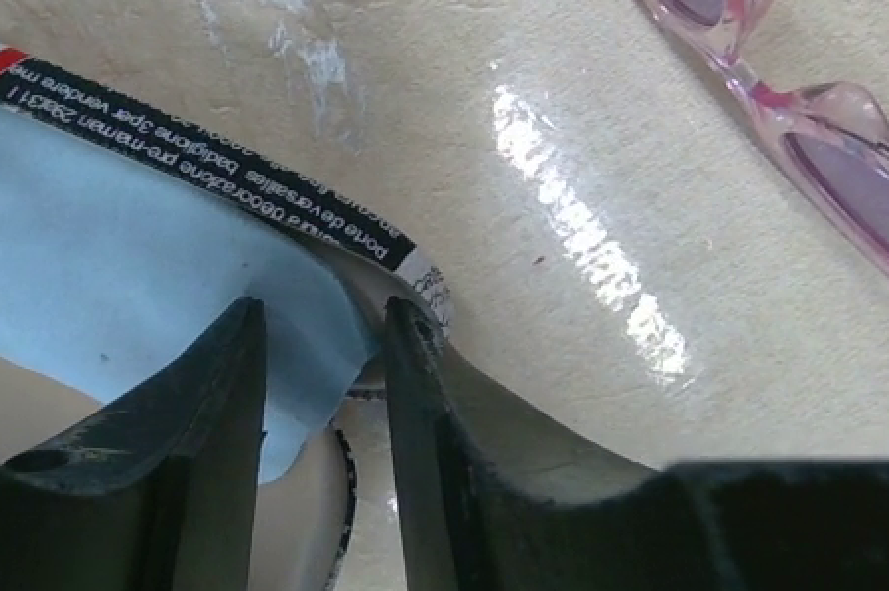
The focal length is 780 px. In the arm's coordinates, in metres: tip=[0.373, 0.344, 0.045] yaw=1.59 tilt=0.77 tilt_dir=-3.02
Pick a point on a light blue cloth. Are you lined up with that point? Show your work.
Light blue cloth: at (30, 244)
Spot straight below the gripper: (323, 316)
Error right in the picture ≈ -0.057 m
Error up in the picture ≈ 0.013 m
Picture right, in the arm's axes = (cos(yaw), sin(yaw)) = (cos(1.59), sin(1.59)) = (-0.019, 1.000)
Picture up, in the arm's axes = (-sin(yaw), cos(yaw)) = (-1.000, -0.019)
Move = error right × picture right + error up × picture up = -0.057 × (-0.019, 1.000) + 0.013 × (-1.000, -0.019) = (-0.012, -0.057) m
Goal = tip + move = (0.373, 0.344) + (-0.012, -0.057) = (0.361, 0.287) m
Length of the move = √((-0.012)² + (-0.057)²) = 0.058 m
Lined up (within 0.02 m)? 0.058 ≥ 0.02, so no
